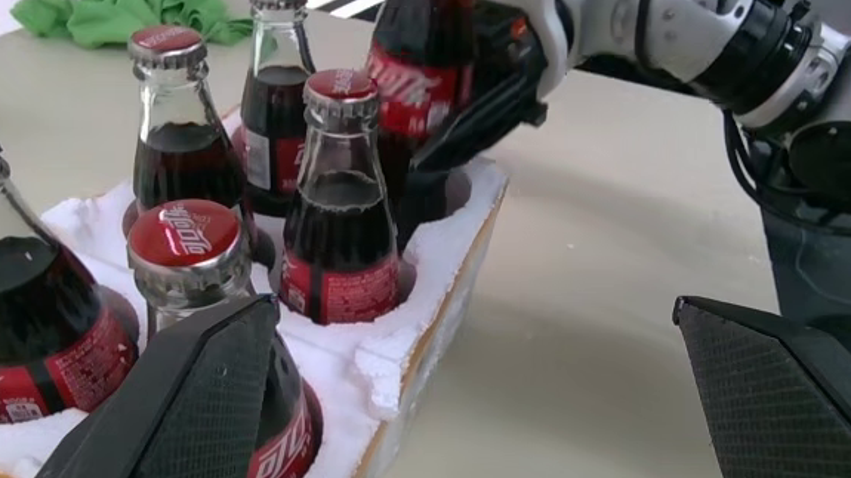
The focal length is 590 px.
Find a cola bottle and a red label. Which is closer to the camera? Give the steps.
Cola bottle: pixel (281, 64), depth: about 29.7 cm
Red label: pixel (419, 96), depth: about 26.3 cm
Comparison: 26.3 < 29.7
Closer to the camera: red label
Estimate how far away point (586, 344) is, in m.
0.38
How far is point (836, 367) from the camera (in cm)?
7.0
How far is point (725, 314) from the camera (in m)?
0.09
